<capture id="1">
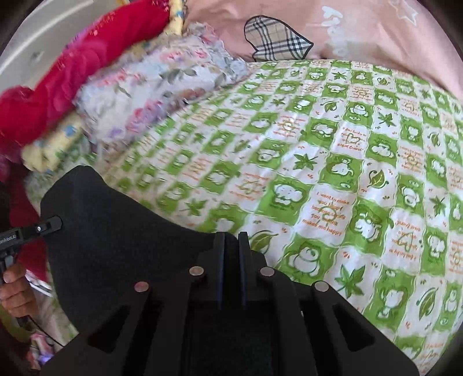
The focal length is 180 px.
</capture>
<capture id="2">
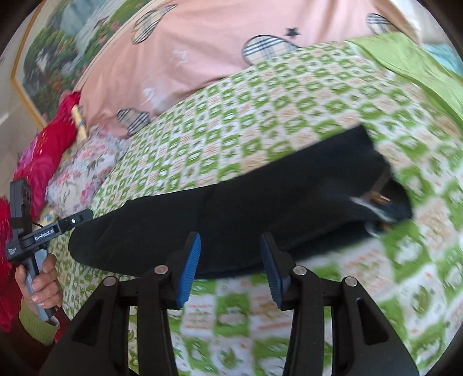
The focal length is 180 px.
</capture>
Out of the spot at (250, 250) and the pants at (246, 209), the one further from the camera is the pants at (246, 209).
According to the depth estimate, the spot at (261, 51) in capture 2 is 40.7 cm from the camera.
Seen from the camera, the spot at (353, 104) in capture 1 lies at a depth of 16.9 cm.
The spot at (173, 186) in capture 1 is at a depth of 21.4 cm.
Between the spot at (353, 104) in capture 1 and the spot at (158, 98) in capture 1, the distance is 36.6 cm.
